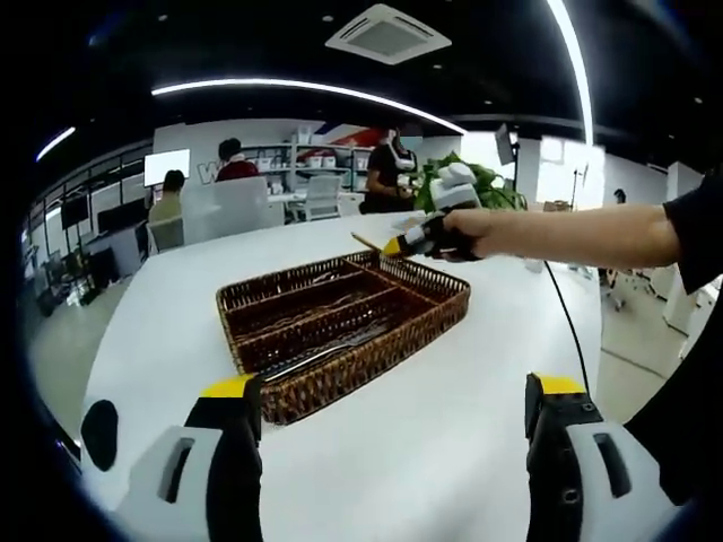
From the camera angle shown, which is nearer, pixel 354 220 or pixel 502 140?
pixel 354 220

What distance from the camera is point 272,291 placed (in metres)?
0.379

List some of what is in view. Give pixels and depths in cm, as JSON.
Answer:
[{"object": "wicker basket", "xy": [434, 320], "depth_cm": 30.4}, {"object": "white table", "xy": [452, 429], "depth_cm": 18.8}]

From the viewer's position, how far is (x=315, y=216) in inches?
103.03

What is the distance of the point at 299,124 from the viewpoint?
4.214m

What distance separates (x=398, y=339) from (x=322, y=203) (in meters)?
2.623

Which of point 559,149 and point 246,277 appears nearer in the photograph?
point 246,277

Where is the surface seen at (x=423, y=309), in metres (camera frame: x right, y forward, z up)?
(0.055, 0.336, -0.045)

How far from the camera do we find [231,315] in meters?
0.273

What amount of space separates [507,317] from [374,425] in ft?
0.965

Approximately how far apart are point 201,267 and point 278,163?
15.546ft

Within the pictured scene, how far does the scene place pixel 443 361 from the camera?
0.280 metres

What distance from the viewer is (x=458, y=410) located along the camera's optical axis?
0.210 metres

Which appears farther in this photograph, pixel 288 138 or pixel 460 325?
pixel 288 138

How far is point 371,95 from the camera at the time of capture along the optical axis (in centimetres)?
332.2

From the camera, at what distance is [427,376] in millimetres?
258

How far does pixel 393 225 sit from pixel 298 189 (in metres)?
4.257

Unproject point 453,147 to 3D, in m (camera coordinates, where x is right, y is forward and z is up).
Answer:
(1.712, 5.137, 3.253)
